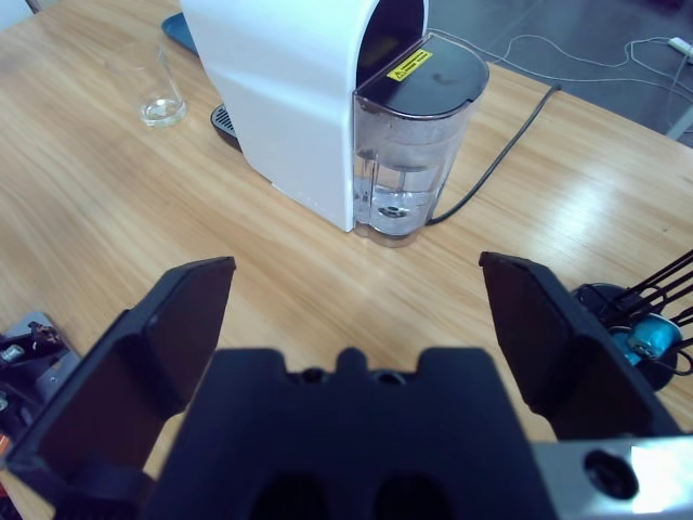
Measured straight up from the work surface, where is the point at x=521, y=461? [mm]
It's 257 millimeters up.

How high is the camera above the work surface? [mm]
The camera is at 306 millimeters.

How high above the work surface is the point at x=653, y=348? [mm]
It's 71 millimeters up.

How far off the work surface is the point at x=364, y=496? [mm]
It's 258 millimeters up.

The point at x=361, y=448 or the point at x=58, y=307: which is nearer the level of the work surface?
The point at x=58, y=307 is lower.

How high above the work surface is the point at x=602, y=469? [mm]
It's 251 millimeters up.

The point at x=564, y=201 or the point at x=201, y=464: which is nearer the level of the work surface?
It's the point at x=564, y=201.

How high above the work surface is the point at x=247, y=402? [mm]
It's 252 millimeters up.

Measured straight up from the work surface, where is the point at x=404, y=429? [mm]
Its height is 254 millimeters.

